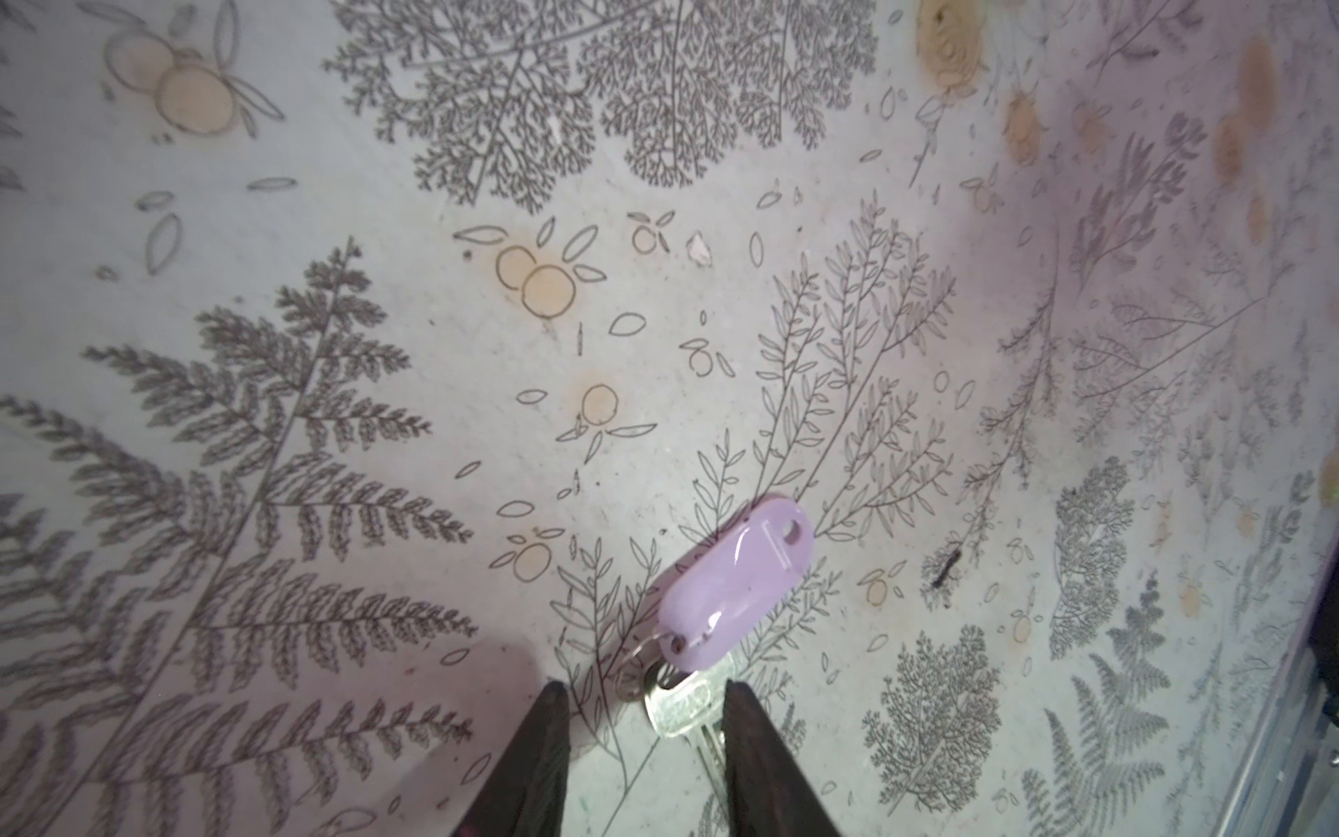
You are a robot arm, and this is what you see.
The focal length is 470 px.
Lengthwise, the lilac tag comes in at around 4.8 cm.
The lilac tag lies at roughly 11.2 cm from the camera.
